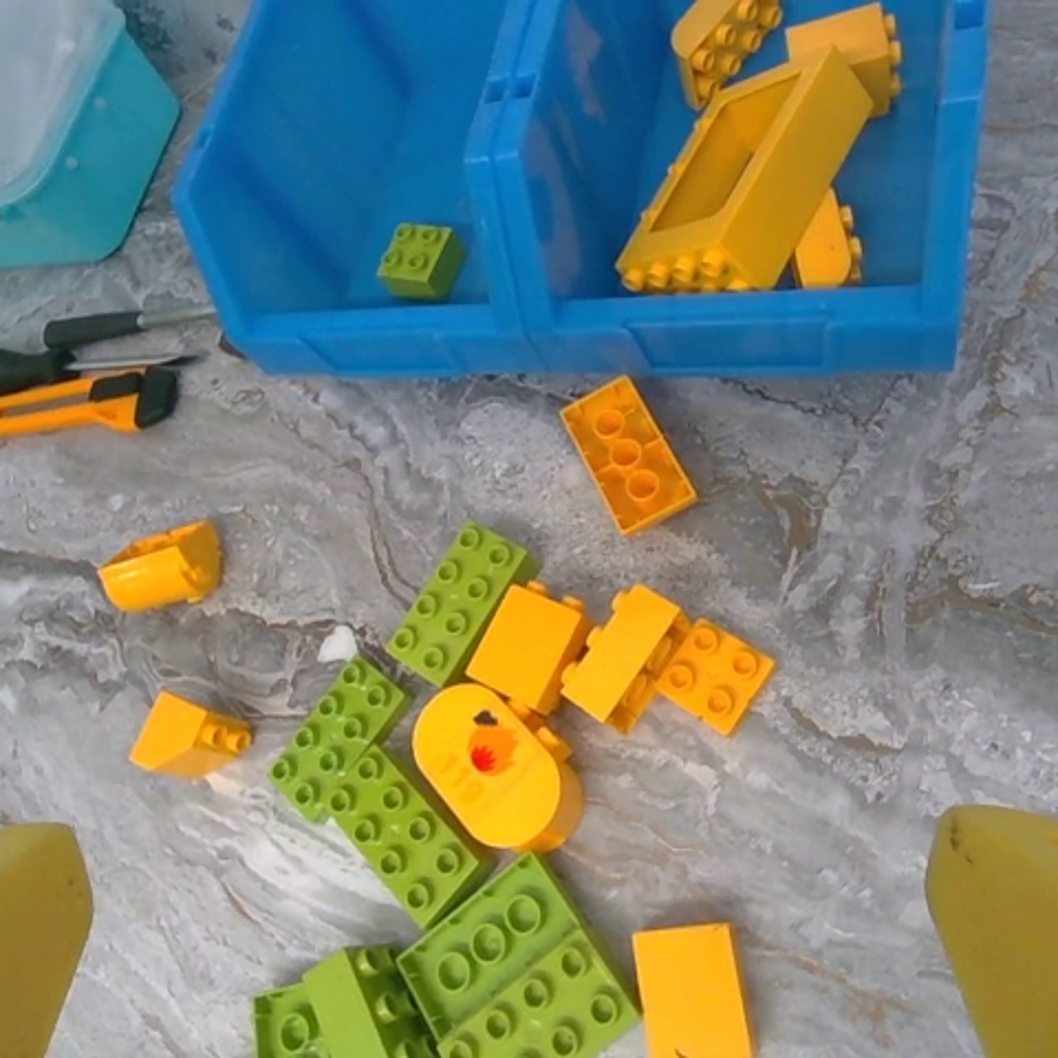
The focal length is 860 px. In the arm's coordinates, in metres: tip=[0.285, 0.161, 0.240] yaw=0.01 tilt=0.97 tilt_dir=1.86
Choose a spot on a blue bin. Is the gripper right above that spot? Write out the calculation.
Blue bin: pixel (673, 336)
Where the gripper would land: (771, 921)
Gap right in the image ≈ 0.003 m
Gap up in the image ≈ 0.198 m
Image right, in the arm's axes = (cos(yaw), sin(yaw)) = (cos(0.01), sin(0.01)) = (1.000, 0.010)
Image up, in the arm's axes = (-sin(yaw), cos(yaw)) = (-0.010, 1.000)
Move = gap right * image right + gap up * image up = 0.003 * (1.000, 0.010) + 0.198 * (-0.010, 1.000) = (0.001, 0.198) m
Target = tip + move = (0.285, 0.161) + (0.001, 0.198) = (0.286, 0.359) m
Length of the move = sqrt(0.001^2 + 0.198^2) = 0.198 m
Lined up (within 0.02 m)? 0.198 >= 0.02, so no
